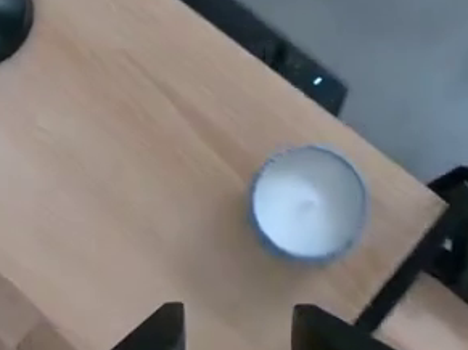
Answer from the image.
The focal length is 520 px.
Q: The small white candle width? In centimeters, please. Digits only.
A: 5.9
